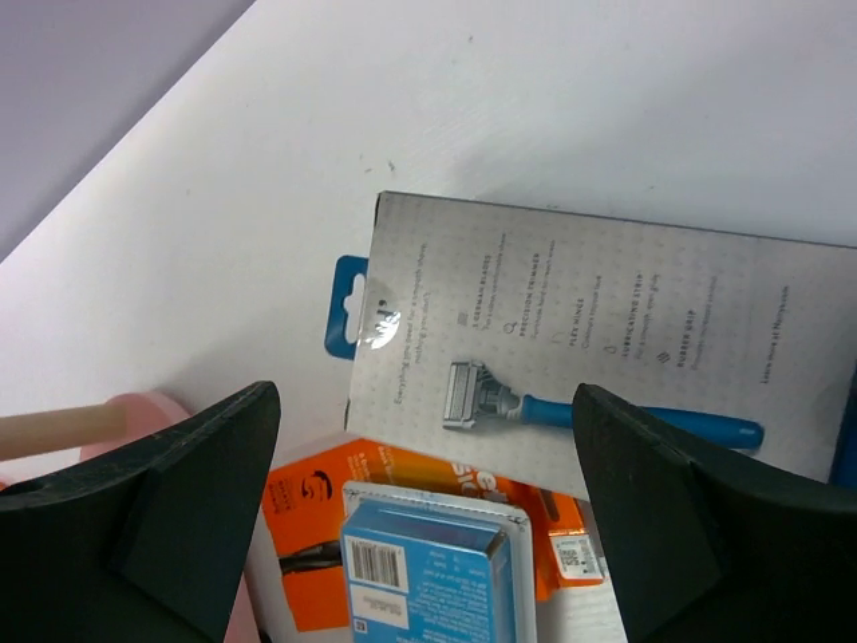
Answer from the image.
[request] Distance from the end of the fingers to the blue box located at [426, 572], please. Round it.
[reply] Approximately 13 cm
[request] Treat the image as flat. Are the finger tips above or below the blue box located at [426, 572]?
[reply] Above
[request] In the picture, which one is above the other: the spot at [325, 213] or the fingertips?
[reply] The spot at [325, 213]
